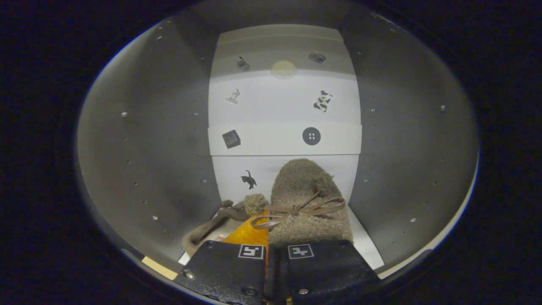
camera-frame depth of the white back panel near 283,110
26.5 centimeters.
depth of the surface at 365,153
24.9 centimeters.
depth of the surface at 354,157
27.6 centimeters.
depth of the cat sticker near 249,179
30.6 centimeters.
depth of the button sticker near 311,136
27.1 centimeters.
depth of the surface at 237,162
29.7 centimeters.
